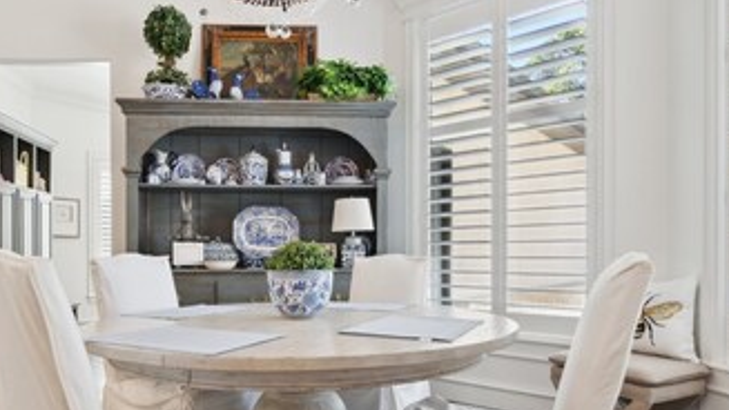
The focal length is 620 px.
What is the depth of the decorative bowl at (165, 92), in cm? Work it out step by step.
Endpoints: (142, 89), (188, 92)
Physical size ≈ 28.4 cm
Size in the image = √((188 − 142)² + (92 − 89)²) = 46 px
Depth = focal length × physical size / size in the image = 620 × 28.4 / 46 = 382.8 cm
